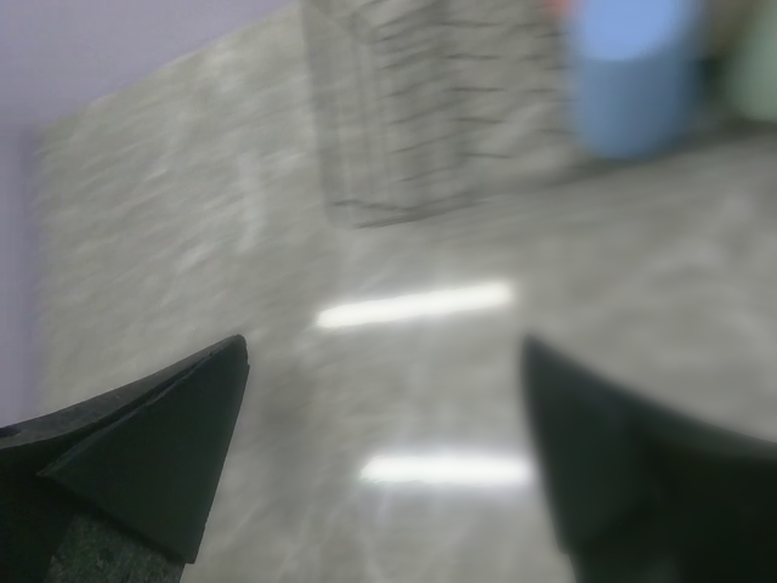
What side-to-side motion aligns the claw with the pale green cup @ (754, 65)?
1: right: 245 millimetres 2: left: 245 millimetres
1
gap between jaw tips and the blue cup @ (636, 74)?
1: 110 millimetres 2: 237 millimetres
2
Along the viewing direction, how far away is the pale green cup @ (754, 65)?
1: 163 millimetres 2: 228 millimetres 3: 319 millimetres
3
